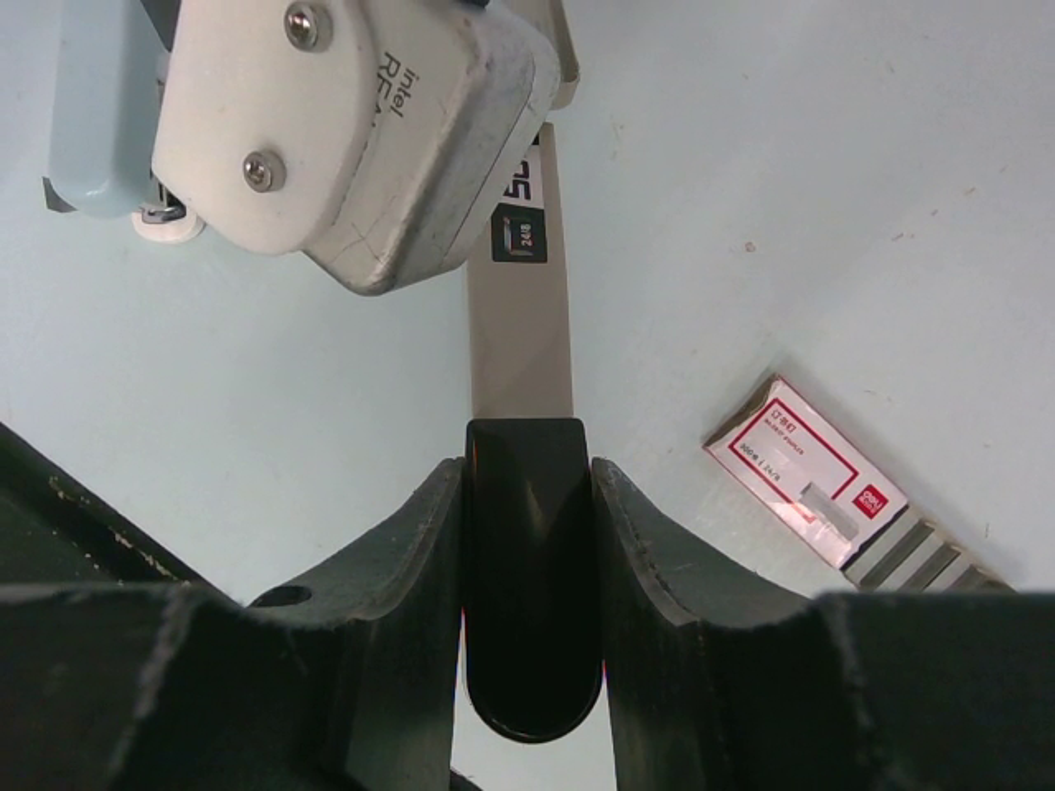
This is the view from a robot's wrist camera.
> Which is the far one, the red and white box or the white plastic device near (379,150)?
The red and white box.
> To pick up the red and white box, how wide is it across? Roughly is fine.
About 4 centimeters.
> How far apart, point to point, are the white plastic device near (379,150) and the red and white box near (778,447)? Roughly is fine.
About 20 centimeters.
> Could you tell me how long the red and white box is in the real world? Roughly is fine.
About 7 centimeters.
